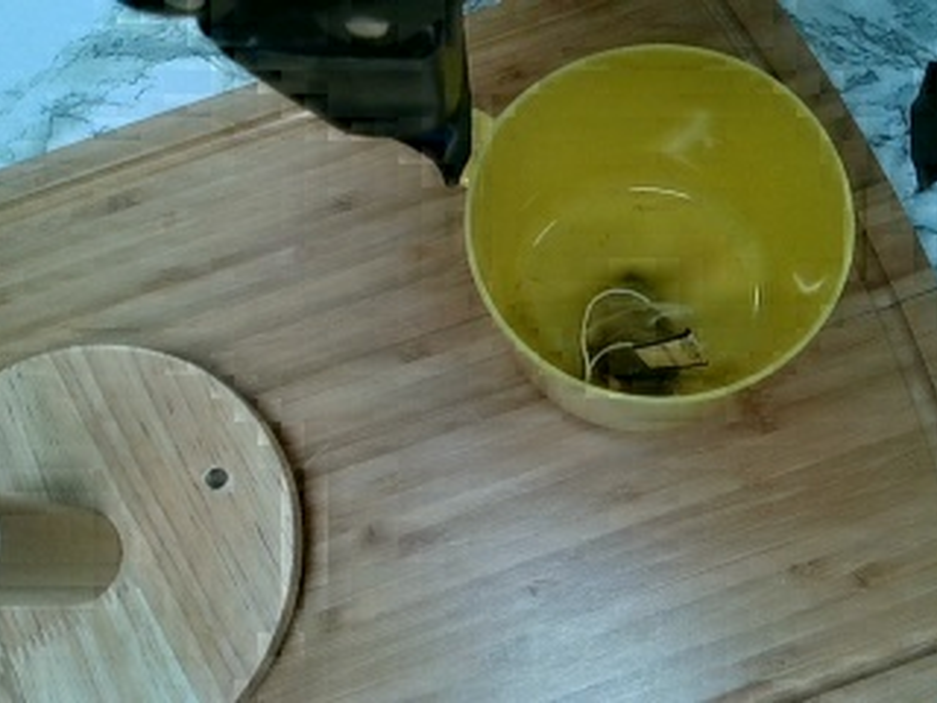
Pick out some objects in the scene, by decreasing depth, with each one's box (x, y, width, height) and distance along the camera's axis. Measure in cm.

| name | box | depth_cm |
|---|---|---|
| yellow plastic cup | [466, 44, 389, 387] | 31.0 |
| tea bag | [583, 278, 123, 117] | 30.9 |

